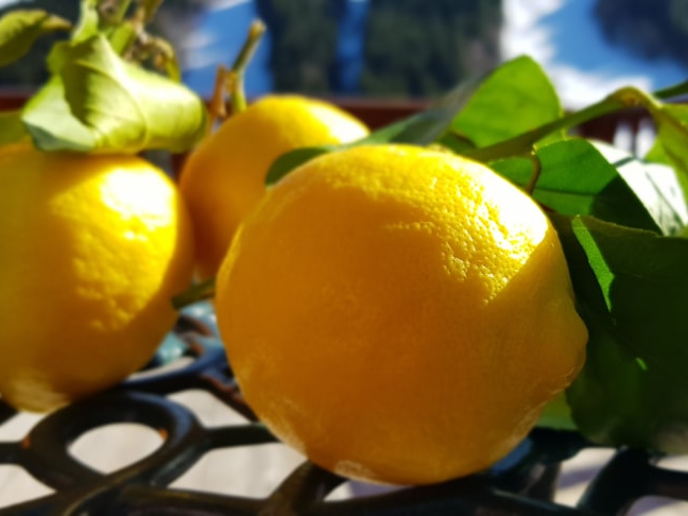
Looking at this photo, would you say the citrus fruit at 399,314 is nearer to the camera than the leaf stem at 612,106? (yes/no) yes
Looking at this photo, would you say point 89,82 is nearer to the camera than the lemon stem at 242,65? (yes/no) yes
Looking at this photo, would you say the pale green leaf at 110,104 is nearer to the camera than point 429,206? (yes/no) no
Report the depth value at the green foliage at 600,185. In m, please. 0.254 m
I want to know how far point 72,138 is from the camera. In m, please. 0.272 m
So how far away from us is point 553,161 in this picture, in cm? 25.8 cm
